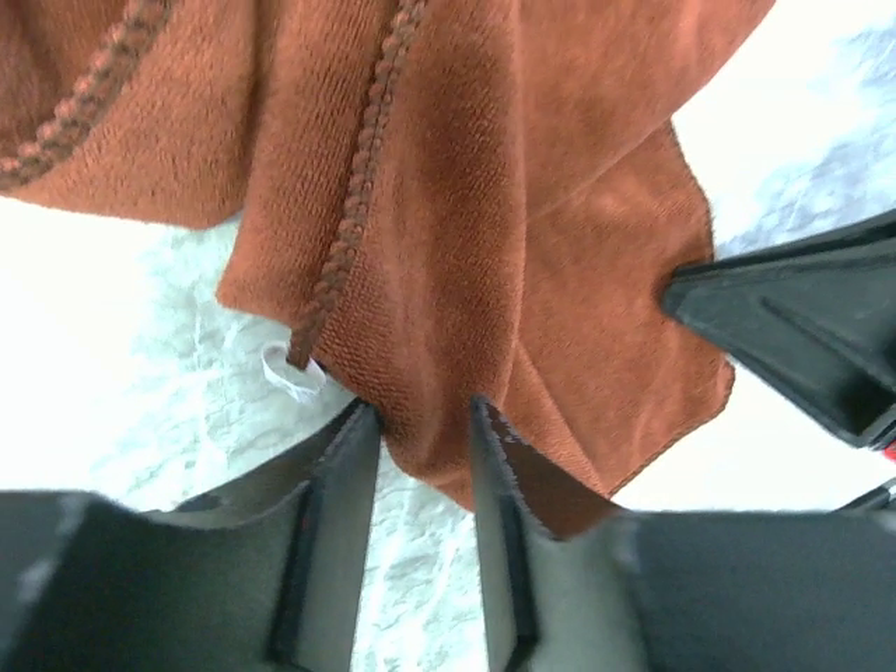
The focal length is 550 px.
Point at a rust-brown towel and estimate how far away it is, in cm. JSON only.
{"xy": [462, 185], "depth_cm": 14.4}
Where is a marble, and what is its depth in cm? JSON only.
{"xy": [157, 406], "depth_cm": 15.4}
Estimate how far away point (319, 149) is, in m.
0.124
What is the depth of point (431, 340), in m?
0.159
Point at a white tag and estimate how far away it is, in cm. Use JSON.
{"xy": [303, 385], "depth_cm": 16.7}
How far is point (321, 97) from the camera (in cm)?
11.9
